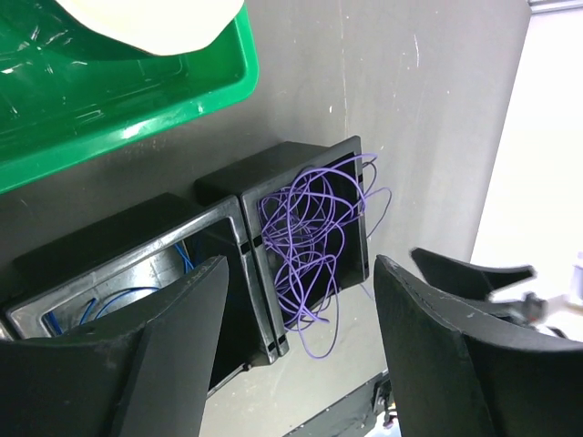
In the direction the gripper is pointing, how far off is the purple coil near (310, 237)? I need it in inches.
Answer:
4.7 inches.
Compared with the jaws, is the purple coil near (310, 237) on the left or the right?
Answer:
Right.
